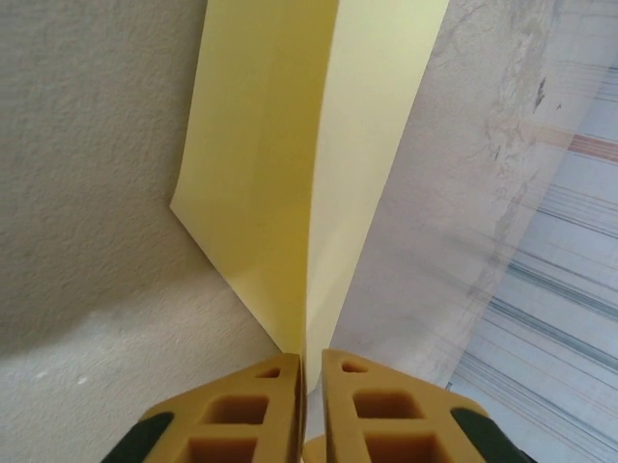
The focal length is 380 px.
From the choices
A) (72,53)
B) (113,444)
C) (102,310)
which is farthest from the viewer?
(113,444)

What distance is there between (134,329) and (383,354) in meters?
0.217

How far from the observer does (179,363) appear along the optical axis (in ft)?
0.373

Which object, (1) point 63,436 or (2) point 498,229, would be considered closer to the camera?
(1) point 63,436

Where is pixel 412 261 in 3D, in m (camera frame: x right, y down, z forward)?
(0.068, 0.021, 0.238)

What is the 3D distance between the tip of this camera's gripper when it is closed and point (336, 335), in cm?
10.5

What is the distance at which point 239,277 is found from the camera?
0.293ft

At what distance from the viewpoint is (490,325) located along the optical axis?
25.73 inches

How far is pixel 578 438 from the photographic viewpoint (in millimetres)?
584

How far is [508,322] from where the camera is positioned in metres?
0.637

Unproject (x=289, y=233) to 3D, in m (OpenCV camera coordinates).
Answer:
(-0.003, 0.001, 0.079)

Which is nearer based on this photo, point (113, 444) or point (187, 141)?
point (187, 141)

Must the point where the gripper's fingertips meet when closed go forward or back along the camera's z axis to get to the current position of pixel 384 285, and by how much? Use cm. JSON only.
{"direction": "forward", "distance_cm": 12.4}

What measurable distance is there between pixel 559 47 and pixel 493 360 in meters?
0.537

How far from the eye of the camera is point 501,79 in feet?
0.723

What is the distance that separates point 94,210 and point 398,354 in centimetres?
28.1

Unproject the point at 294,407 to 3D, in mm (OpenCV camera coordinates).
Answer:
(-2, 33, 69)

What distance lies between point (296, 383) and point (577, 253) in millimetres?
658

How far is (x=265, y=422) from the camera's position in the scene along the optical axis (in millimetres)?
61

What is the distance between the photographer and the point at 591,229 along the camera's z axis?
56.9 cm

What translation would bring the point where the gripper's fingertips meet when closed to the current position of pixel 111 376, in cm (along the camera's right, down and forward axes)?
(-5.1, 0.4, 0.3)

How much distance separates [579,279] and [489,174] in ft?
1.402

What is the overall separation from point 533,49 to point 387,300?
188 millimetres

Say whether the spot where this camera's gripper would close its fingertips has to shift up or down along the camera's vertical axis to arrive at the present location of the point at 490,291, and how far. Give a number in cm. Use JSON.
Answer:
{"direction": "down", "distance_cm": 6.1}

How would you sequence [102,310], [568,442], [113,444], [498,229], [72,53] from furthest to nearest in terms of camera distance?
1. [568,442]
2. [498,229]
3. [113,444]
4. [102,310]
5. [72,53]

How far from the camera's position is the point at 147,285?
9.3cm

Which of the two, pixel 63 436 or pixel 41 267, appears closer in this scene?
pixel 41 267
